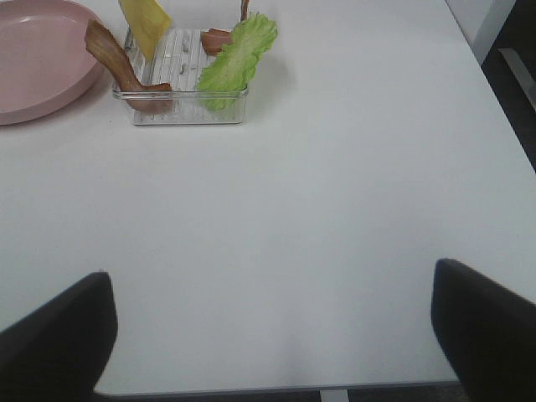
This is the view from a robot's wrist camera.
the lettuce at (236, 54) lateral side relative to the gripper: Left
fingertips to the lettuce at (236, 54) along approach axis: 36.2 cm
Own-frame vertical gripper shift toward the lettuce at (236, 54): Up
